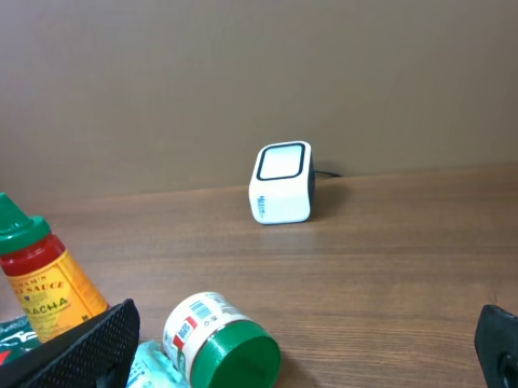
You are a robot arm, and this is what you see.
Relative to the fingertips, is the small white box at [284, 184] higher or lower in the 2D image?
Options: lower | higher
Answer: higher
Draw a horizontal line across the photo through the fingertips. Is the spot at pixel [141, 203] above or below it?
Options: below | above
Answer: above
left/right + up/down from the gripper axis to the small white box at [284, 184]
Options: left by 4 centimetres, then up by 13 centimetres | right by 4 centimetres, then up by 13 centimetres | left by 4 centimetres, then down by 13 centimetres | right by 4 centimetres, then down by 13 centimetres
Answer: left by 4 centimetres, then down by 13 centimetres
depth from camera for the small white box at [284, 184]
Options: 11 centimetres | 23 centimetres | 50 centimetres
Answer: 50 centimetres
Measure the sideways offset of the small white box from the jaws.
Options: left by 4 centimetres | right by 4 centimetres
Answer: left by 4 centimetres
